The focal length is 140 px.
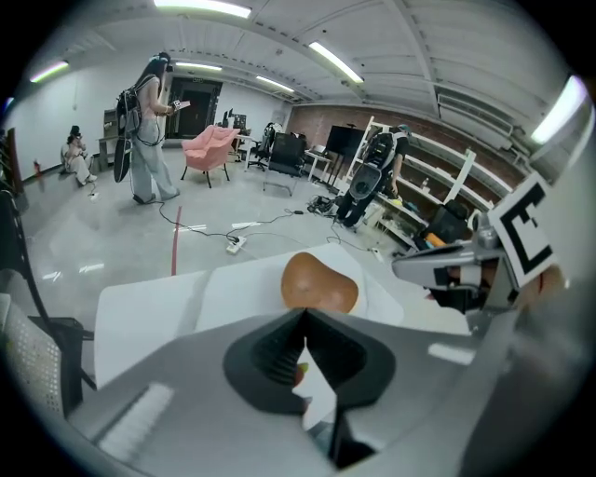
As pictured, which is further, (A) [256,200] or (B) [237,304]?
(A) [256,200]

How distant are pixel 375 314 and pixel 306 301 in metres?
0.28

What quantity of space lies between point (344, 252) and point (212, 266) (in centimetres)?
84.8

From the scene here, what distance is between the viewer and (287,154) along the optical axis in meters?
2.18

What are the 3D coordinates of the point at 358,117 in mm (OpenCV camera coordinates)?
(1527, -3259, 2931)

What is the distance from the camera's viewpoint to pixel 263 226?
1.41 meters

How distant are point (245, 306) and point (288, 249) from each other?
3.008ft

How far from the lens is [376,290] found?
55.6cm

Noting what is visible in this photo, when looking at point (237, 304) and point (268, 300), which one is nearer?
point (237, 304)

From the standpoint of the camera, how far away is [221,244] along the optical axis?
1037mm

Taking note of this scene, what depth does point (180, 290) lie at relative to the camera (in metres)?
0.31

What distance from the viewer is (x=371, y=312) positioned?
45.6cm

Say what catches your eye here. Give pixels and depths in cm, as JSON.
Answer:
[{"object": "dish", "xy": [320, 283], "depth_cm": 46.5}]

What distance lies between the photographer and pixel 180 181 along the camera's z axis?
1630mm

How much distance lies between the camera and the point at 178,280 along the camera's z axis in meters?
0.32

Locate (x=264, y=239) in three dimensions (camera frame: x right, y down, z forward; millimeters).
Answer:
(-340, 12, 1253)

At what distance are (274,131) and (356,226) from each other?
277.6cm

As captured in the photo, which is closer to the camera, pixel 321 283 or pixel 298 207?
pixel 321 283
